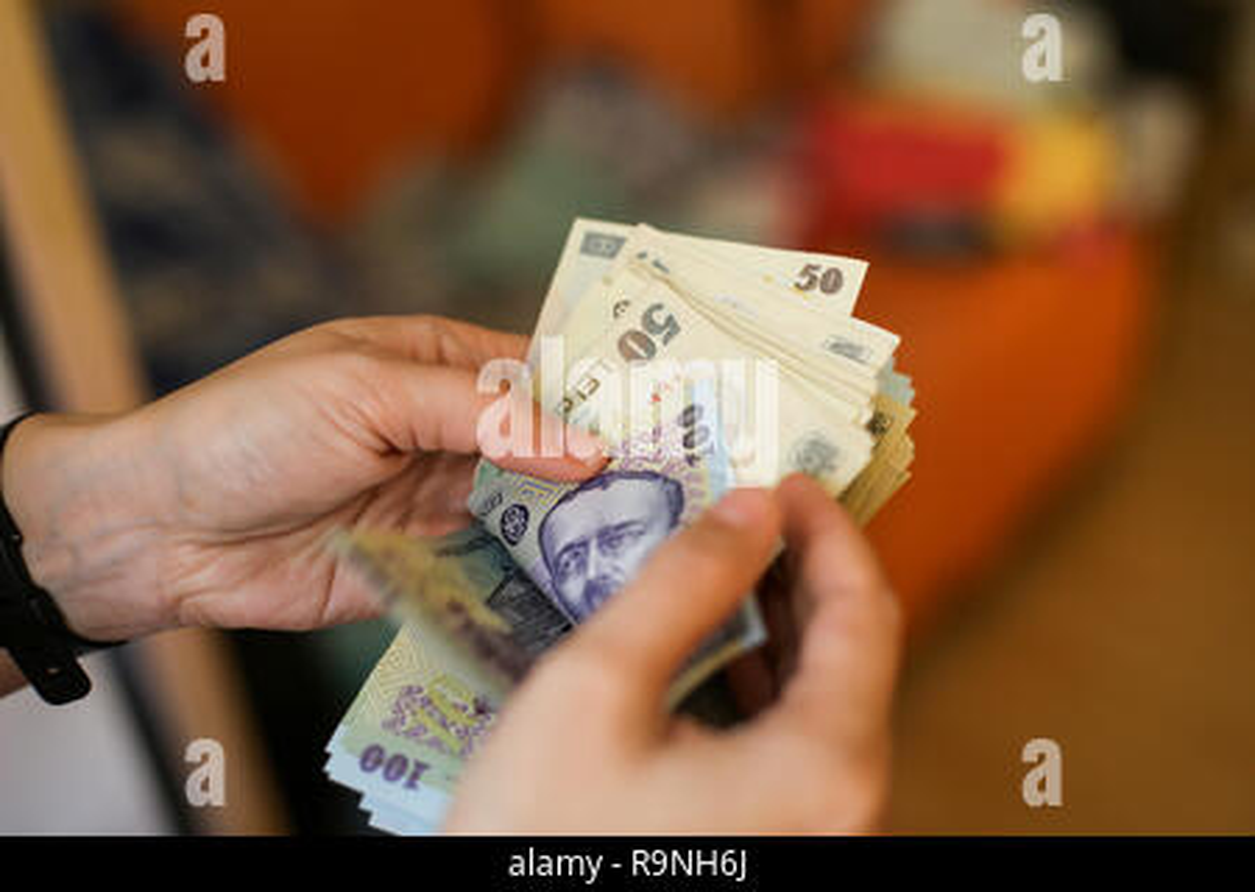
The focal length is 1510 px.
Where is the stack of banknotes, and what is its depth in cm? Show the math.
Pixel: (673, 450)
Edges: (327, 773), (840, 260)
Apparent size = √((840 - 327)² + (773 - 260)²) = 725 px
Physical size ≈ 18.0 cm
Distance from the camera = focal length · physical size / apparent size = 1510 · 18.0 / 725 = 37.5 cm
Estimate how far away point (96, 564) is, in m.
0.424
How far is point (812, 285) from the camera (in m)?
0.376
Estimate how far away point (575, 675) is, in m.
0.298
